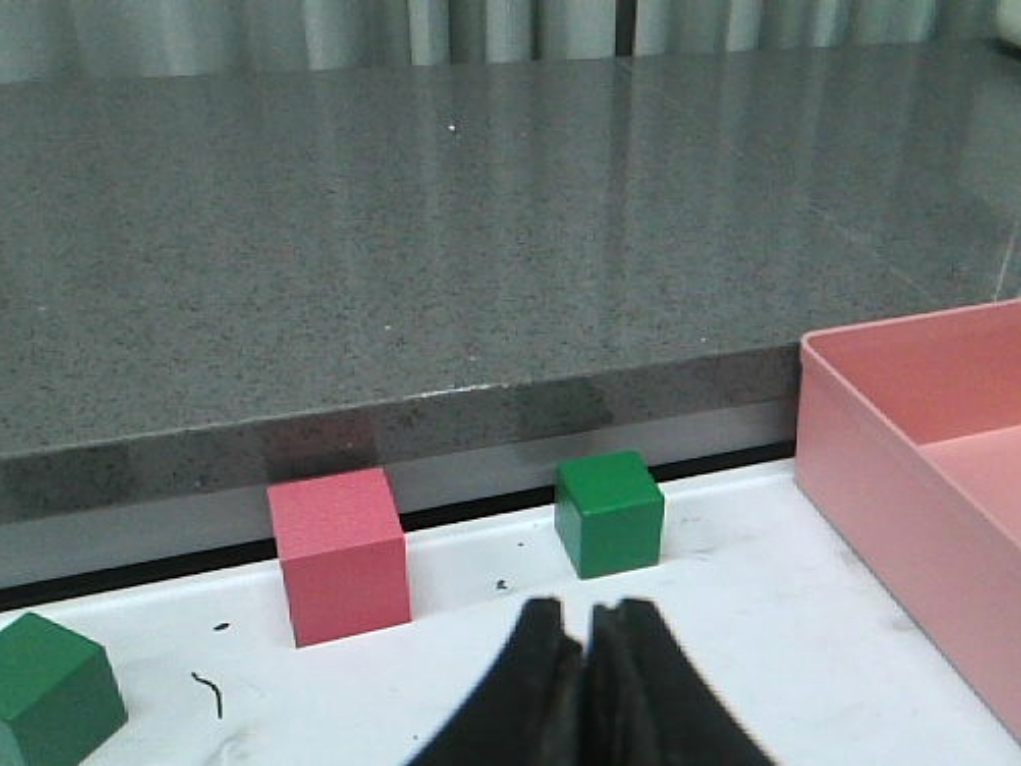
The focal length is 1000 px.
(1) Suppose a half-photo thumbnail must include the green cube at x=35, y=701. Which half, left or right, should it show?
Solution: left
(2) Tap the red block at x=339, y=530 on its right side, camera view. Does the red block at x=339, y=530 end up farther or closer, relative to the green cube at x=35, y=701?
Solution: closer
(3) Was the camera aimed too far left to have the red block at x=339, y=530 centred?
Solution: no
